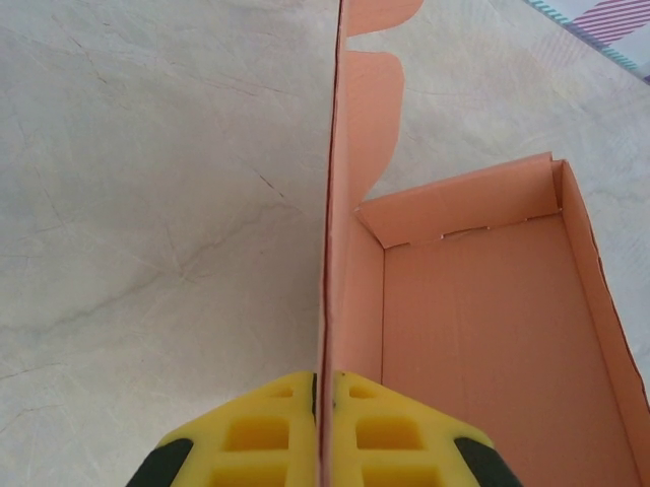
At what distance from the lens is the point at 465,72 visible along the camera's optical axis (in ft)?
1.10

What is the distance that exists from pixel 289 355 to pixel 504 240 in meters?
0.13

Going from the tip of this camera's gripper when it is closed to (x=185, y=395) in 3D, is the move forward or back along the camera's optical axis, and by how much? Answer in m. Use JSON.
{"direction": "forward", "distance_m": 0.088}

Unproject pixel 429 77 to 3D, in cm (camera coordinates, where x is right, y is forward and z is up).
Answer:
(8.5, 30.9, 13.0)

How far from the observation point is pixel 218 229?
20.2 centimetres

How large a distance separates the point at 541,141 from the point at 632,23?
10.47 inches

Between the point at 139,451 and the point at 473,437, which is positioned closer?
the point at 473,437

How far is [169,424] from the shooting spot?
0.17 meters

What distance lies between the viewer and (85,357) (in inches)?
6.45

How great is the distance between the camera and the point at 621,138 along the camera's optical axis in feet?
1.55

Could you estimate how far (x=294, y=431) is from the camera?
0.215 ft

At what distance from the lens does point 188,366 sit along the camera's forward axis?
183mm

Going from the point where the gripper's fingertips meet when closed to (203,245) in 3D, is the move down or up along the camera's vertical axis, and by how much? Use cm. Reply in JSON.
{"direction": "up", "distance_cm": 3.5}

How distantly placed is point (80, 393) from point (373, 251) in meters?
0.17

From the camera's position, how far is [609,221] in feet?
1.38

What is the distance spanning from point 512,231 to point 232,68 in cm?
18.2

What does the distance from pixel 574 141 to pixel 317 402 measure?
0.45 meters

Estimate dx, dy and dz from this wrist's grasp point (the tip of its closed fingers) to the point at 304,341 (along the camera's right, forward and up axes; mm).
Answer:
(-9, 123, -17)

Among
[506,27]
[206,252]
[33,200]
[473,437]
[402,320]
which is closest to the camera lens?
[473,437]

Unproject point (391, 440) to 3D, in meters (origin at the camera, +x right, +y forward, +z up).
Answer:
(0.013, 0.070, -0.035)

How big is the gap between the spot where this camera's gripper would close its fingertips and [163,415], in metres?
0.12

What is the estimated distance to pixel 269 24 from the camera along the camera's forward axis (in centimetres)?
24.1

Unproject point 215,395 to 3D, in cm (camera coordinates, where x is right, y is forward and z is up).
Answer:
(-4.9, 18.7, -7.1)

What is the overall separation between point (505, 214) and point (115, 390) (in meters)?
0.21

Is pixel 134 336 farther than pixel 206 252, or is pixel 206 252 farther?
pixel 206 252

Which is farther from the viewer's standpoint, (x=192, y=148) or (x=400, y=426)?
(x=192, y=148)

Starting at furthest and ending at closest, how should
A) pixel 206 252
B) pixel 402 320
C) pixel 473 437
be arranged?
1. pixel 402 320
2. pixel 206 252
3. pixel 473 437
